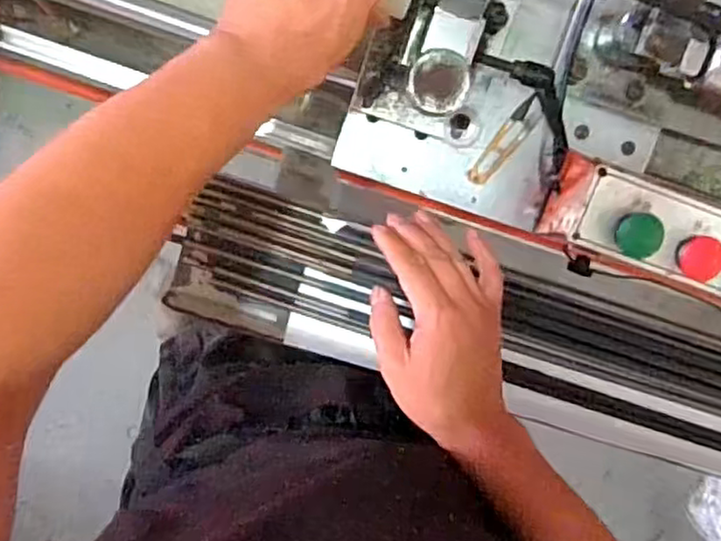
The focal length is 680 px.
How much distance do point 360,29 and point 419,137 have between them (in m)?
0.230

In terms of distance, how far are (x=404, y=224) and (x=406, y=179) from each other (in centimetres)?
15.9

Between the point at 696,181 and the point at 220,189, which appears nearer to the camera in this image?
the point at 220,189

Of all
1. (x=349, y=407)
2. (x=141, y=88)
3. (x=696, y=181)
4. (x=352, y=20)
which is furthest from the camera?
(x=696, y=181)

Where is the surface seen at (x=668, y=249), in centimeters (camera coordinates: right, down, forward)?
(27.2, -1.9, 60.5)

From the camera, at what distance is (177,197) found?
1.225ft

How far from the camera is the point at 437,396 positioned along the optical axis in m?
0.463

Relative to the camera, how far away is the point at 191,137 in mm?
371

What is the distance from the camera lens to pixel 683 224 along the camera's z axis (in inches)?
23.79

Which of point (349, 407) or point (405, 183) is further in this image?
point (405, 183)

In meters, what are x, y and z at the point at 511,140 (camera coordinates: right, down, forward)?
(0.146, -0.126, 0.662)

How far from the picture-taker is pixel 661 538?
161.3 cm

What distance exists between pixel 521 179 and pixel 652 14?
18.5 cm

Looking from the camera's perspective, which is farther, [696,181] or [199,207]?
[696,181]

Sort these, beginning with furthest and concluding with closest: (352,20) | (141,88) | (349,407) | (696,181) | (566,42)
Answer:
1. (696,181)
2. (566,42)
3. (349,407)
4. (352,20)
5. (141,88)

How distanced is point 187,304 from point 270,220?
12.0cm

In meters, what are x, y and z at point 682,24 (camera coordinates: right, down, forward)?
(0.249, -0.189, 0.527)

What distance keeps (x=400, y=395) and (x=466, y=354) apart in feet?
0.183

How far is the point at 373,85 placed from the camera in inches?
25.06

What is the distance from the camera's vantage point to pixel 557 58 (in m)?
0.638

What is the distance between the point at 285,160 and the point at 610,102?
1.167 feet

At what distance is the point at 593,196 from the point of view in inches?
23.09

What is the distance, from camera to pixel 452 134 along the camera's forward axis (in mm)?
651
